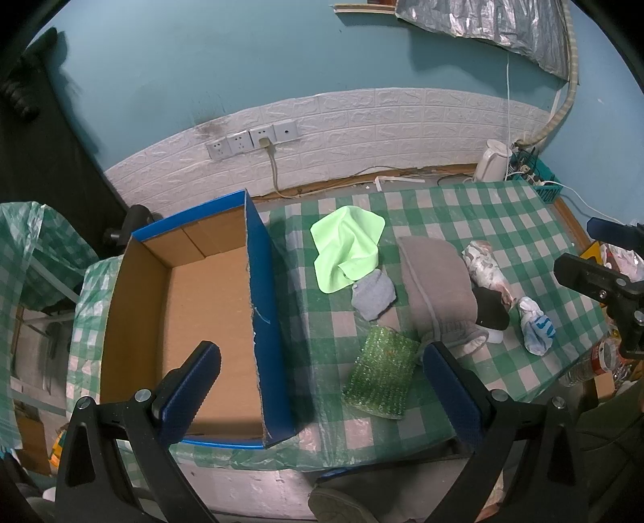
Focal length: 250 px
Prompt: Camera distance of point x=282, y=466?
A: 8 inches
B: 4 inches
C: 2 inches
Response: A

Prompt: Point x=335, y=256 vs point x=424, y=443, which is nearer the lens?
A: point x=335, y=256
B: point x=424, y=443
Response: B

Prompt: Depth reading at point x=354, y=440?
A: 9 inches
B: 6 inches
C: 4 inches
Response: A

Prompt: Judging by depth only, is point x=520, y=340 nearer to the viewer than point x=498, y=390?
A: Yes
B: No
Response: B

